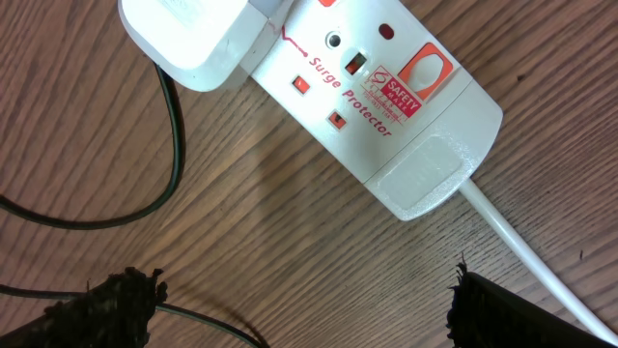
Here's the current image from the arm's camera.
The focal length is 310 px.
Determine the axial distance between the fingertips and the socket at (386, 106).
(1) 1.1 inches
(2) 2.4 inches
2
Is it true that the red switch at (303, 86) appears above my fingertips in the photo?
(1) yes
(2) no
1
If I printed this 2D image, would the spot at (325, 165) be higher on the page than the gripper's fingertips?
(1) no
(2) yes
2
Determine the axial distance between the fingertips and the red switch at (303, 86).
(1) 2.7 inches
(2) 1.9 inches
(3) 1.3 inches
1
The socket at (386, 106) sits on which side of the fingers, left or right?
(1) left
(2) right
2
